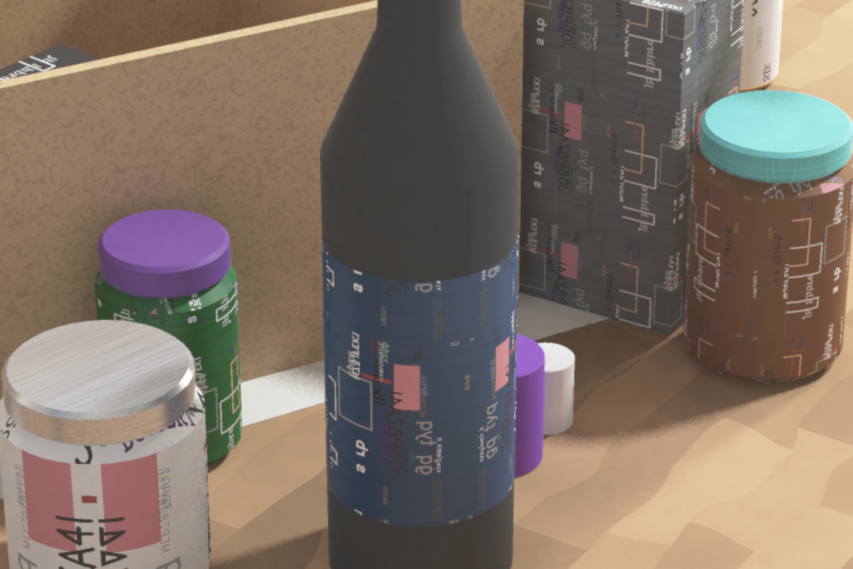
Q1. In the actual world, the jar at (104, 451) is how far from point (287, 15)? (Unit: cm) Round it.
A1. 46

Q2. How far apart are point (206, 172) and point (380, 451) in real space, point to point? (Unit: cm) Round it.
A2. 19

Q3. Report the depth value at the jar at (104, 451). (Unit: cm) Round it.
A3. 111

